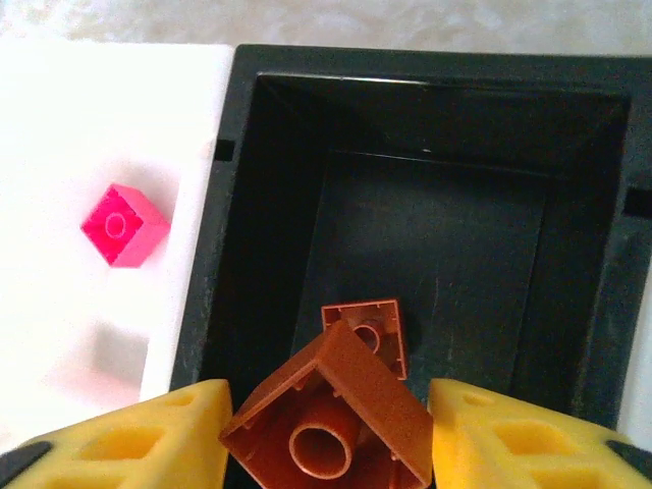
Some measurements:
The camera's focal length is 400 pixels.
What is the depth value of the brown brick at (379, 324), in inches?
Looking through the camera, the brown brick at (379, 324) is about 6.4 in away.
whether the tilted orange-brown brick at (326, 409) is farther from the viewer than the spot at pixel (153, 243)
no
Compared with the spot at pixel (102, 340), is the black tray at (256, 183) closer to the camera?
yes
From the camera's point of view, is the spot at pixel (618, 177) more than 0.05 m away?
yes
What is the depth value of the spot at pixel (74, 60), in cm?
From the viewpoint of this photo, the spot at pixel (74, 60) is 15.8 cm away.
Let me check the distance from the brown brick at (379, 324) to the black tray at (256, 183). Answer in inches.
The actual distance between the brown brick at (379, 324) and the black tray at (256, 183) is close to 2.9 in.
